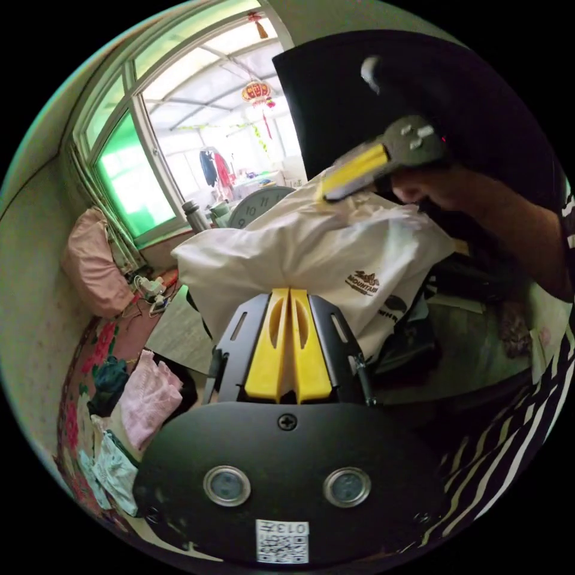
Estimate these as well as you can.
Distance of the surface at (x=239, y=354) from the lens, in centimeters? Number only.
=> 7.4
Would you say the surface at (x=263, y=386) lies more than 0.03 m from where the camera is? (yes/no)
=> Yes
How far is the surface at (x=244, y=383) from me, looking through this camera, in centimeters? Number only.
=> 6.3
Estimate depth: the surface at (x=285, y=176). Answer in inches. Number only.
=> 87.1
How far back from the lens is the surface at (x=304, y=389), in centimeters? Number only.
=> 6.2
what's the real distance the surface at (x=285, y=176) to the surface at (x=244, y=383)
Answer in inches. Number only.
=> 109.5
